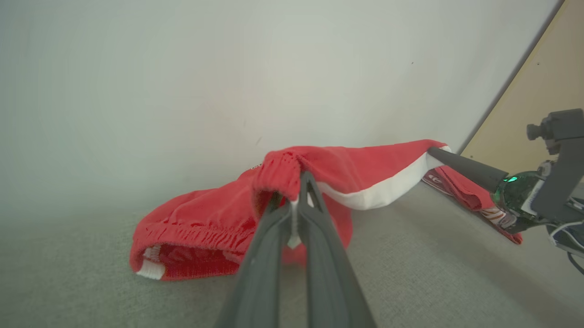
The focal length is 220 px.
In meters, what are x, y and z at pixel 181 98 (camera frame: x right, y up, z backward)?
(-0.150, 0.101, -0.294)

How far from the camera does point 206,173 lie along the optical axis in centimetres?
37.8

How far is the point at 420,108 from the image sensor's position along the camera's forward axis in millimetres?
663

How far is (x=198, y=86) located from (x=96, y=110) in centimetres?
12.2

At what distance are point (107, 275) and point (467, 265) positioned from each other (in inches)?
16.89

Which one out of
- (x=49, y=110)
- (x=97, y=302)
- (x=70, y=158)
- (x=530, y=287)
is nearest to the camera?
(x=97, y=302)

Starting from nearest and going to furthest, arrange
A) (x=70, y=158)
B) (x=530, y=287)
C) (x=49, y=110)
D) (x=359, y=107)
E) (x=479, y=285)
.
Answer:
(x=49, y=110), (x=70, y=158), (x=479, y=285), (x=530, y=287), (x=359, y=107)

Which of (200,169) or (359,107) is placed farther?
(359,107)

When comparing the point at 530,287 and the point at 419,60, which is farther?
the point at 419,60

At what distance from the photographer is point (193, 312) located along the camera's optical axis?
0.164m

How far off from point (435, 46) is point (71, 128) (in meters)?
0.731

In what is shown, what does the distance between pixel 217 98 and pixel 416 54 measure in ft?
1.591

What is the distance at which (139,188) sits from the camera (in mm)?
327

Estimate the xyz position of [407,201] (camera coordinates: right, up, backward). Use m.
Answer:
(0.231, -0.057, -0.444)

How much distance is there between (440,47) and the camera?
1.811 feet

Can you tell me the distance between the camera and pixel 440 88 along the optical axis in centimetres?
65.3

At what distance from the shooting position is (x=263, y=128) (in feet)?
1.290

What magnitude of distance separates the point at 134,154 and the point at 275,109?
225 millimetres

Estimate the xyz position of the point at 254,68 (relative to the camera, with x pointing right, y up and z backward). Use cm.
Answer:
(-5.7, 15.6, -32.6)

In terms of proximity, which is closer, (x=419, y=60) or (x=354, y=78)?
(x=354, y=78)

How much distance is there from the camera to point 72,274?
0.163m

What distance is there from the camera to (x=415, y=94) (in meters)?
0.606

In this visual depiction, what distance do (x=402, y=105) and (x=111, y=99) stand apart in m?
0.626
